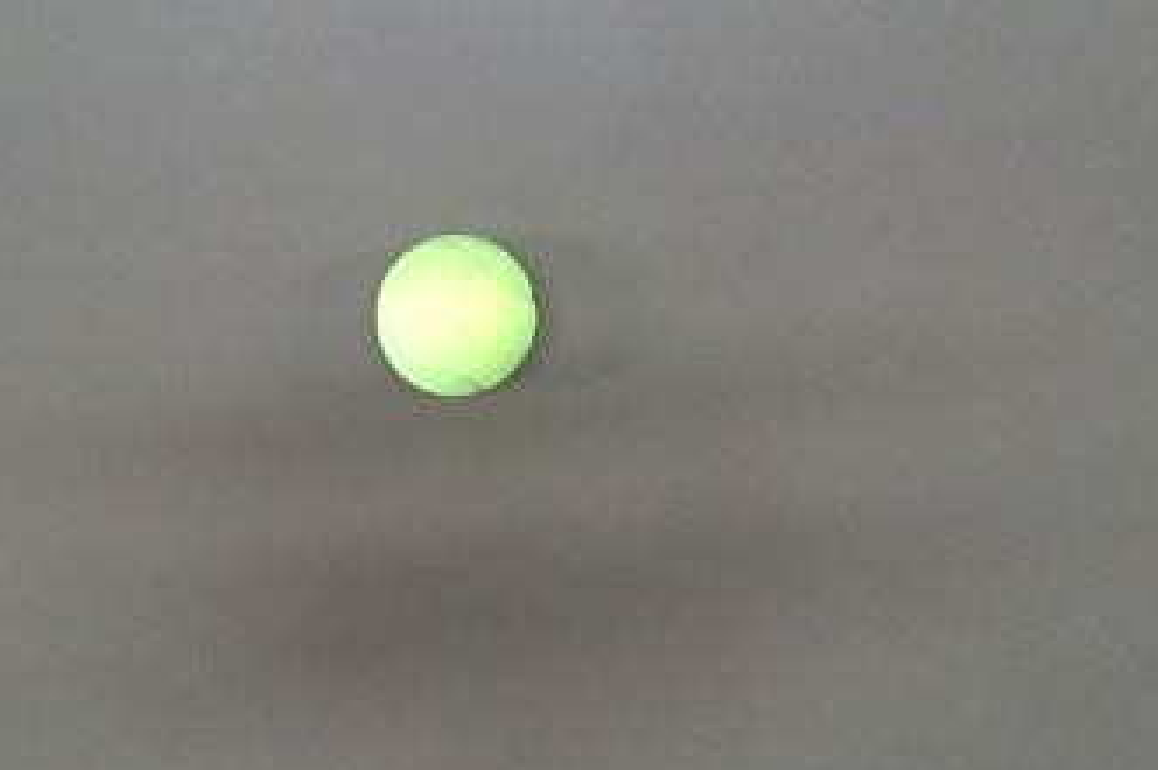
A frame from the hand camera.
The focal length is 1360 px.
The width across the tennis ball @ [453, 316] works out to 65mm.
The tennis ball @ [453, 316] has a depth from the camera of 538mm.
